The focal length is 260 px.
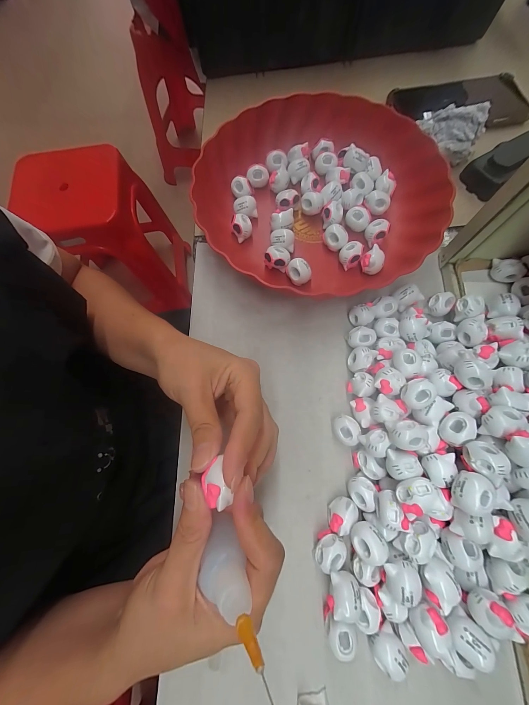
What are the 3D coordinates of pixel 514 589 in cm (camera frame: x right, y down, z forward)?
(16.0, 15.1, 16.4)

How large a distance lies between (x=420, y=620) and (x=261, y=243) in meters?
0.334

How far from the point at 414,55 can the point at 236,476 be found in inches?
23.79

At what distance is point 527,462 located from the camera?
0.525ft

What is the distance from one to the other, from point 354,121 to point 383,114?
0.031 m

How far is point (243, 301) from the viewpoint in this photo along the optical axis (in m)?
0.269

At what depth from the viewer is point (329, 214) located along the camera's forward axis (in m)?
0.270

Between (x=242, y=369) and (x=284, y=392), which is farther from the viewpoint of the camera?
(x=284, y=392)

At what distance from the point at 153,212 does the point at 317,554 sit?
113.7 cm

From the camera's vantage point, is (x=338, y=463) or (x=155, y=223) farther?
(x=155, y=223)

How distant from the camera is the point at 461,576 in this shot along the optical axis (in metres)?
0.180

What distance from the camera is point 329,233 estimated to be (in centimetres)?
26.5

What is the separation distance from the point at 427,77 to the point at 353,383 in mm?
524

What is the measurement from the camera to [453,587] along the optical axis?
0.165 m

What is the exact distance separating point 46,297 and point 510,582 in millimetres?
366

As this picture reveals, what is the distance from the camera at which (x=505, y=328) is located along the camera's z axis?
0.214 meters

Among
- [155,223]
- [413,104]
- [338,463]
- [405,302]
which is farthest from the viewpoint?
[155,223]

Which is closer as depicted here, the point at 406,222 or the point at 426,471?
the point at 426,471

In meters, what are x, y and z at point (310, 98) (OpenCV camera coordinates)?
(0.051, -0.285, 0.288)

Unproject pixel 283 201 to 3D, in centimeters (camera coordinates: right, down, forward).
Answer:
(2.0, -16.3, 27.7)

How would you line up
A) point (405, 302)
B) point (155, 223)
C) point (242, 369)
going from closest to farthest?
1. point (242, 369)
2. point (405, 302)
3. point (155, 223)

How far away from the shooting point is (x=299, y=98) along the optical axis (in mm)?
287

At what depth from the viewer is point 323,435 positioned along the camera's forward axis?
228mm
